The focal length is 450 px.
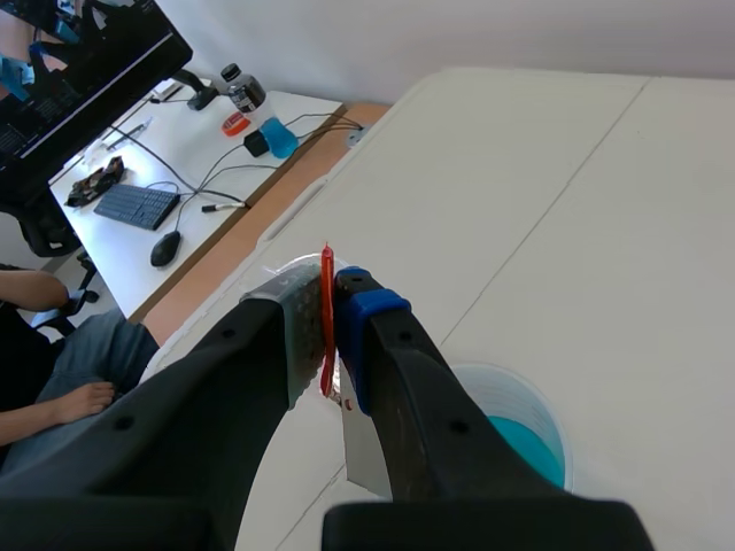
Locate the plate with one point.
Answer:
[301, 266]

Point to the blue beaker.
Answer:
[519,441]

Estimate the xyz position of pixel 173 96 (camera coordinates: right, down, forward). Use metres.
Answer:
(-0.766, -0.674, 1.705)

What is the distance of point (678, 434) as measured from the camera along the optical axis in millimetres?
251

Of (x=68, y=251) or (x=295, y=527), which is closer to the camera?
(x=295, y=527)

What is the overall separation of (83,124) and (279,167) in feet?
2.045

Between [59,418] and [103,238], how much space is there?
0.485 meters

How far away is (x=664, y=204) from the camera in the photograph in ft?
1.103

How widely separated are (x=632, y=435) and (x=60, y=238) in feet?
9.235

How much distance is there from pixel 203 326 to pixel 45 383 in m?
0.968

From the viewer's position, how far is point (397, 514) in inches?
1.70

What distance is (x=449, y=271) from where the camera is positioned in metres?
0.389

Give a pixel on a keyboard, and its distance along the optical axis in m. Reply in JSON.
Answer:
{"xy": [136, 206], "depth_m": 1.239}

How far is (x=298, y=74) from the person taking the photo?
1.186m

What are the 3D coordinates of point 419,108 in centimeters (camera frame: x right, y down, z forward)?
(5.6, -20.2, 55.0)

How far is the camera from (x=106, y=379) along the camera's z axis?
1188mm

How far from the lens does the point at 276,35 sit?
1.100 metres

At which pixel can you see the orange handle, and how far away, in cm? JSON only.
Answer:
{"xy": [327, 320], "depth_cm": 12.3}

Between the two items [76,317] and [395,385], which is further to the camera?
[76,317]

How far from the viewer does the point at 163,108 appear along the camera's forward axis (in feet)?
5.502

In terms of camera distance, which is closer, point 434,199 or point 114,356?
point 434,199
